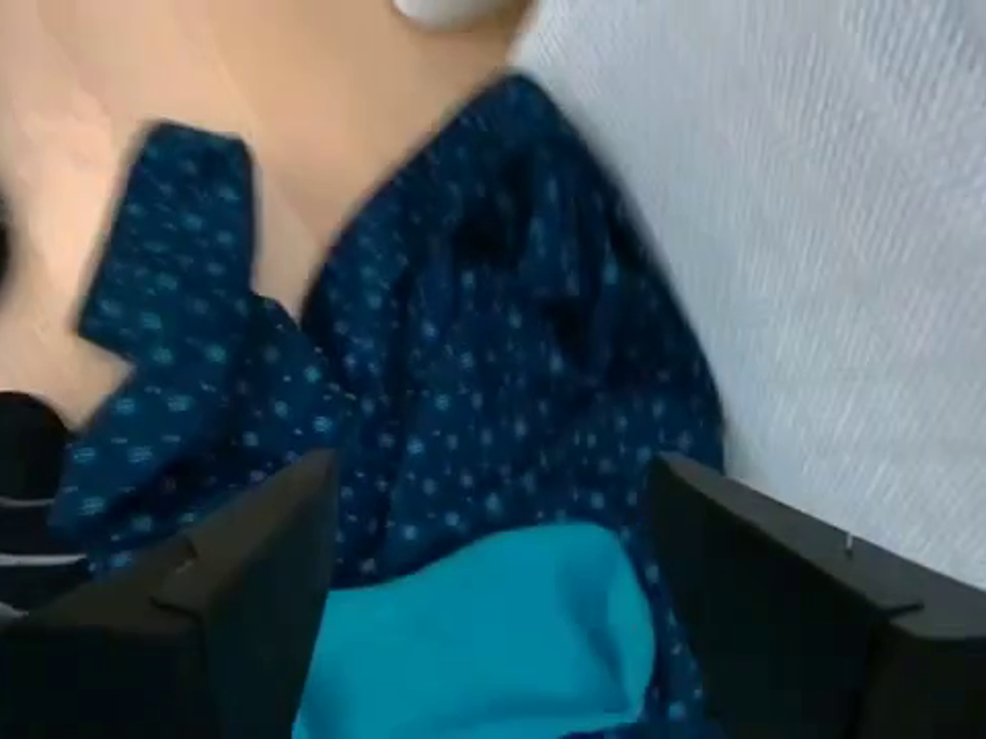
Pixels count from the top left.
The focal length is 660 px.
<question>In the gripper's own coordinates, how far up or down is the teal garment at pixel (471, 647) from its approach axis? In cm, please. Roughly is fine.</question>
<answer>down: 12</answer>
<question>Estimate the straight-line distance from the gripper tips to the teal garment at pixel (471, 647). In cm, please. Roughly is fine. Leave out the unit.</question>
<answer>15</answer>
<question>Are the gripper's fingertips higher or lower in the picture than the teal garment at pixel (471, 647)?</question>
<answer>higher</answer>
